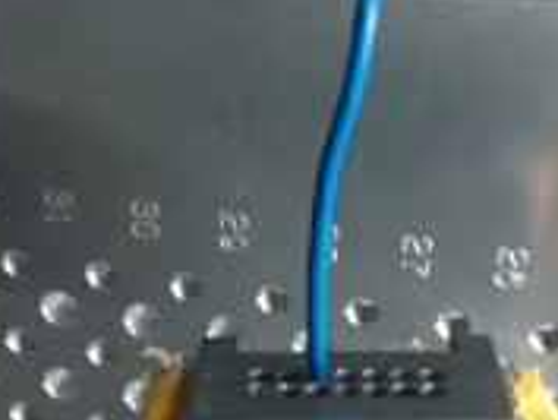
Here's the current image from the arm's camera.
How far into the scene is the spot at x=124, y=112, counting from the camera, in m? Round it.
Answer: The camera is 0.20 metres from the spot at x=124, y=112.
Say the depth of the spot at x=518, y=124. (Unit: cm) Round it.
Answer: Approximately 19 centimetres.
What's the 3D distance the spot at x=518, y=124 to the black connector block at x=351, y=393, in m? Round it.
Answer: That's roughly 0.09 metres.
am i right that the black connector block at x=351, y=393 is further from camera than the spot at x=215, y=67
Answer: no
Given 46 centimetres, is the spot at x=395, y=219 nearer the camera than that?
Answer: yes
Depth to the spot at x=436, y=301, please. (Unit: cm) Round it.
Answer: 20 centimetres from the camera.
